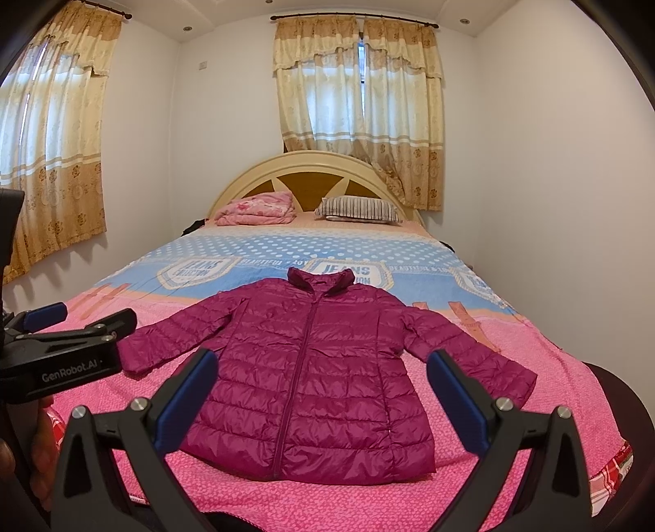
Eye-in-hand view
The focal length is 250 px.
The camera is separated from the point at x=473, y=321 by 23.1 inches.
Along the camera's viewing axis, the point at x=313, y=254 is 42.5 inches out.
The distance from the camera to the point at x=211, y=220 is 81.8 inches.
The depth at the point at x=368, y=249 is 44.8 inches.
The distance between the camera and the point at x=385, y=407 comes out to 13.7 inches.
